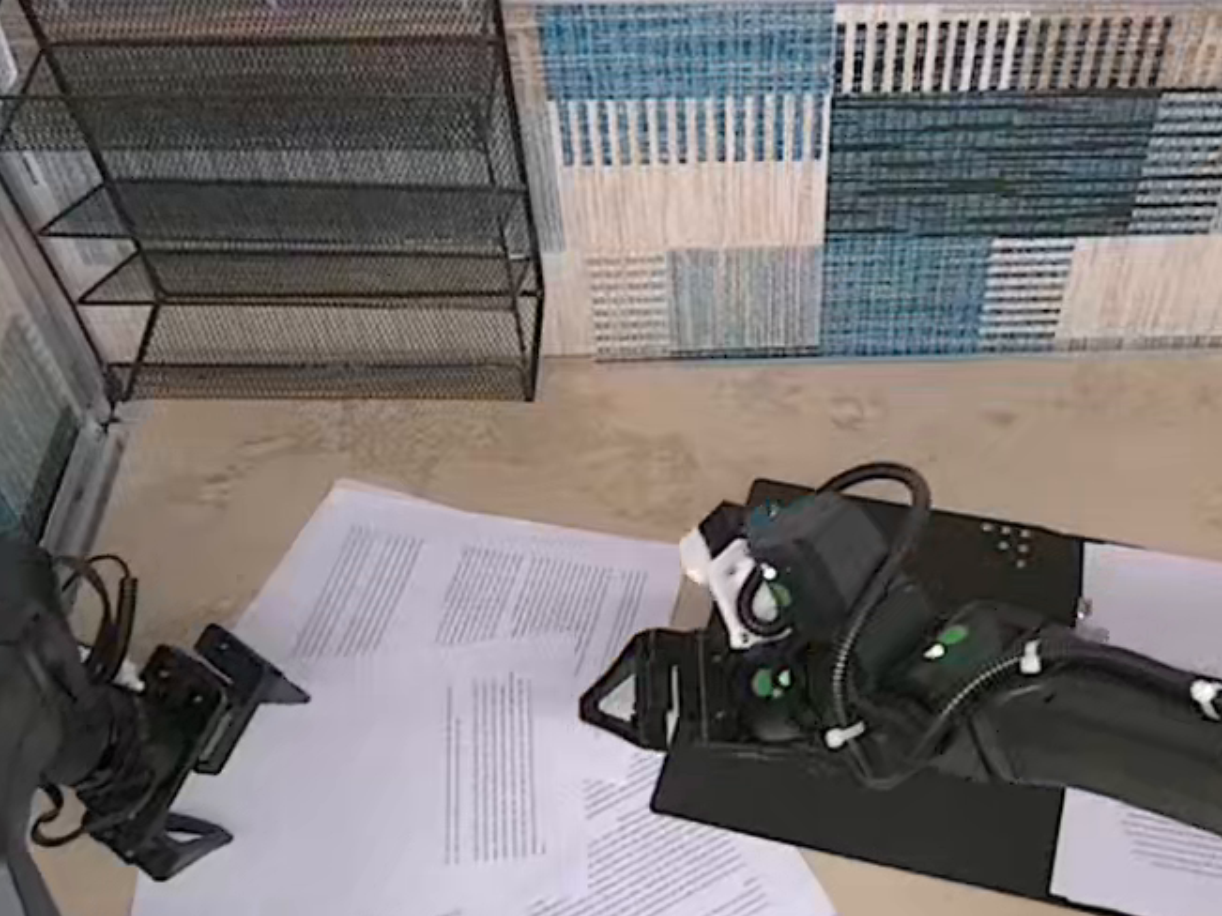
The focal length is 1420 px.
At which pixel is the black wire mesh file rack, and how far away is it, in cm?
(246, 183), 112.3 cm
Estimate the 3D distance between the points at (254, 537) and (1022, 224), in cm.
67.5
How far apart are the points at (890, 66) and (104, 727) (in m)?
0.703
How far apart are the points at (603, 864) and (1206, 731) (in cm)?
48.7
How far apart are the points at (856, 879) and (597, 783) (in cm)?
18.8
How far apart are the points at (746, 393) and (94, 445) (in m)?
0.579
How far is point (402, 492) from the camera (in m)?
1.146
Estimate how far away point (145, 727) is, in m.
0.778
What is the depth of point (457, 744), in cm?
100.0
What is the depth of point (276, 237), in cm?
115.9
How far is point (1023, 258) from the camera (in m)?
1.198
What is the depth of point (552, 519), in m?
1.124
